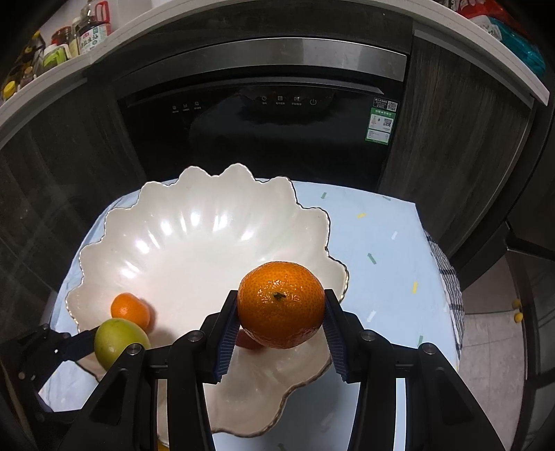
Width of the large orange at (280, 298) please. 4.2 centimeters.
Distance from the green fruit at (116, 334) to the bowl at (186, 245)? 15.5 centimeters.
Which of the green fruit at (116, 334) or the bowl is the shorter distance from the camera? The green fruit.
distance from camera to the large orange at (280, 298)? 9.2 centimeters.
